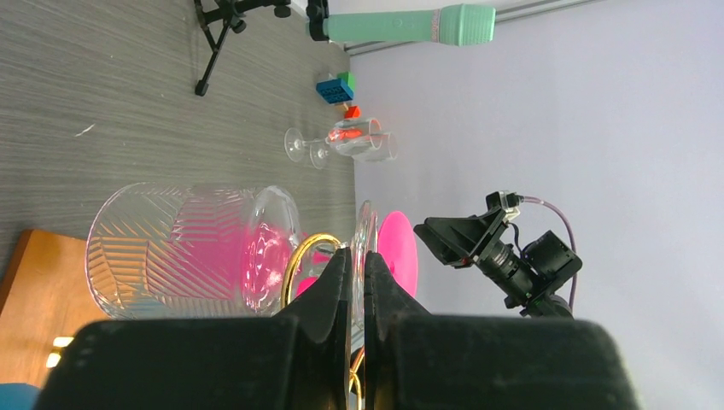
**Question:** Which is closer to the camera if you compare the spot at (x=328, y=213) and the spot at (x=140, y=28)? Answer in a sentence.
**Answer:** Depth-wise, of the spot at (x=328, y=213) and the spot at (x=140, y=28), the nearer is the spot at (x=140, y=28).

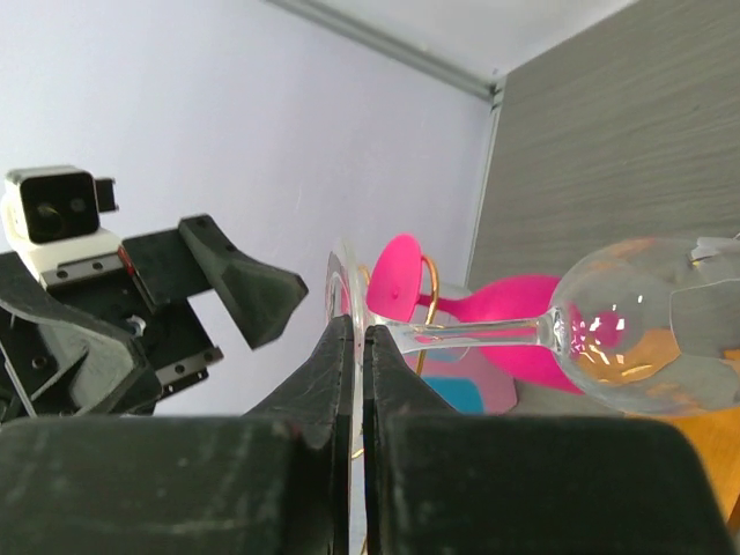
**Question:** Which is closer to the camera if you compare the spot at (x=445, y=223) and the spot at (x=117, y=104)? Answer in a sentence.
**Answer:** Depth-wise, of the spot at (x=445, y=223) and the spot at (x=117, y=104), the nearer is the spot at (x=117, y=104).

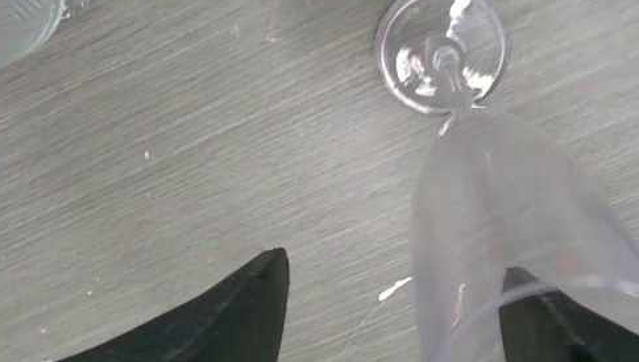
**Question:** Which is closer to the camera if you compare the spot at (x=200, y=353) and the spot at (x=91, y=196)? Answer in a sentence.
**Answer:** Depth-wise, of the spot at (x=200, y=353) and the spot at (x=91, y=196), the nearer is the spot at (x=200, y=353).

